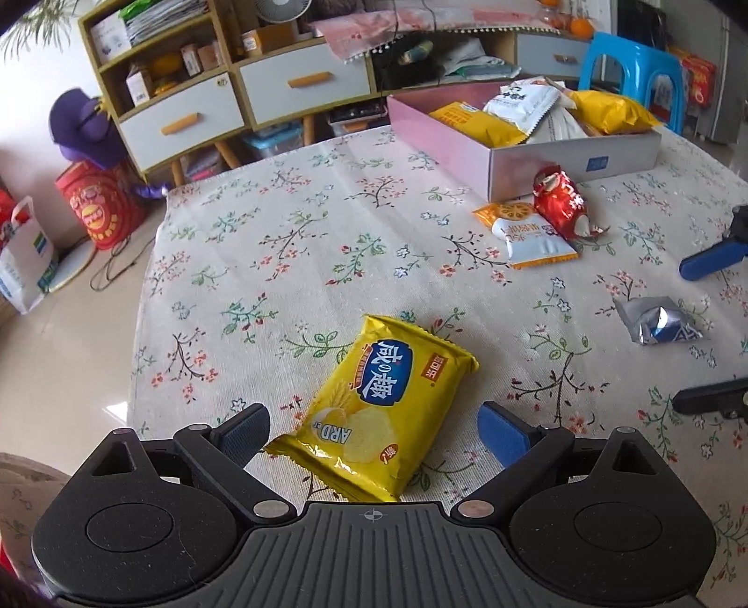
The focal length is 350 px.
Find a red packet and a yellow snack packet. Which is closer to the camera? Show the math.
Red packet: at (559, 201), depth ~ 21.4 cm
Yellow snack packet: at (372, 423), depth ~ 13.9 cm
Compare the depths: 13.9 < 21.4
Closer: yellow snack packet
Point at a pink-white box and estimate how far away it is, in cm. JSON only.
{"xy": [499, 174], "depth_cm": 22.9}
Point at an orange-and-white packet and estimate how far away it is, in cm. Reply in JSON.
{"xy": [533, 241], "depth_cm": 20.6}
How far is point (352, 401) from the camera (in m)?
0.146
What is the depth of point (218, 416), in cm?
17.3
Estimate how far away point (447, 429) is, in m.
0.154
